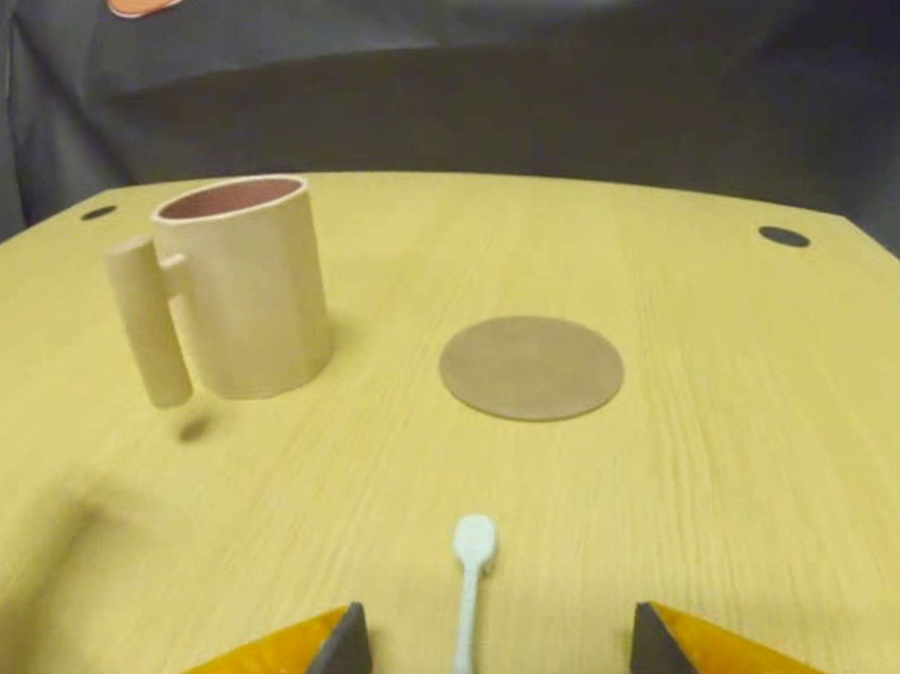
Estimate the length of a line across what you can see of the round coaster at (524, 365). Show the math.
Actual span ≈ 9.2 cm
Opposite edges: (439, 368), (622, 368)
Span in the image = 622 − 439 = 183 px
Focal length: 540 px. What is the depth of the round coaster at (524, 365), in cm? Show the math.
Distance = focal length × actual span / span in the image = 540 × 9.2 / 183 = 27.1 cm
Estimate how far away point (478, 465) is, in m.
0.21
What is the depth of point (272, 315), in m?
0.22
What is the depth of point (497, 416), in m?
0.24
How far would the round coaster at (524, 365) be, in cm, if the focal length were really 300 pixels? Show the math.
Distance = focal length × actual span / span in the image = 300 × 9.2 / 183 = 15.1 cm
